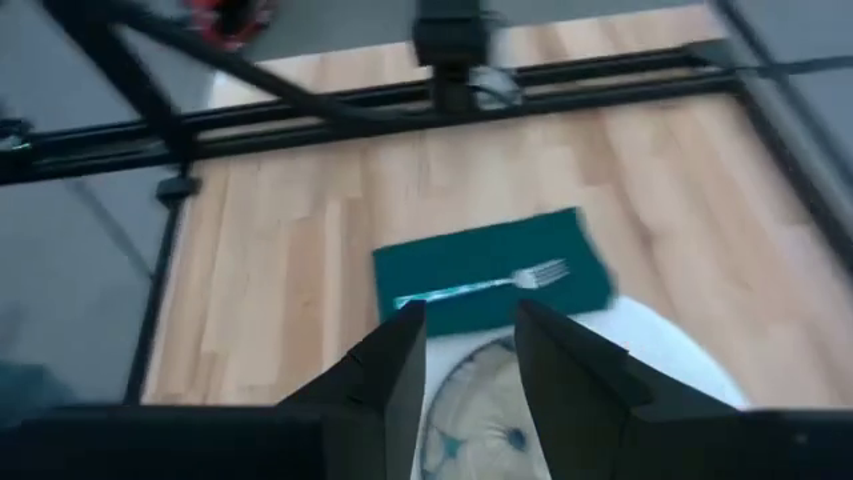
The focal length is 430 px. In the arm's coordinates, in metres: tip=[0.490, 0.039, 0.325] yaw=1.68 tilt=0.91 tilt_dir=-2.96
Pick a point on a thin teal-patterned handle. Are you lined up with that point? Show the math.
Thin teal-patterned handle: pixel (460, 291)
Where the gripper would land if it went straight down: (472, 450)
Error right in the picture: about -0.006 m
Error up in the picture: about 0.151 m
Picture right, in the arm's axes = (cos(yaw), sin(yaw)) = (cos(1.68), sin(1.68)) = (-0.109, 0.994)
Picture up, in the arm's axes = (-sin(yaw), cos(yaw)) = (-0.994, -0.109)
Move = error right * picture right + error up * picture up = -0.006 * (-0.109, 0.994) + 0.151 * (-0.994, -0.109) = (-0.149, -0.022) m
Target = tip + move = (0.490, 0.039) + (-0.149, -0.022) = (0.341, 0.017) m
Distance to move = sqrt((-0.149)^2 + (-0.022)^2) = 0.151 m
Lined up (within 0.02 m)? 0.151 >= 0.02, so no
